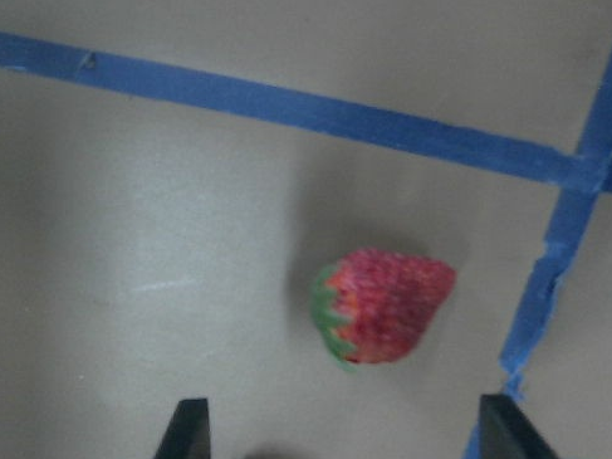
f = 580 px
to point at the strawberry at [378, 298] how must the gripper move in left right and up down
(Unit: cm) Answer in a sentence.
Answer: Move the gripper 0.8 cm to the right and 3.6 cm up.
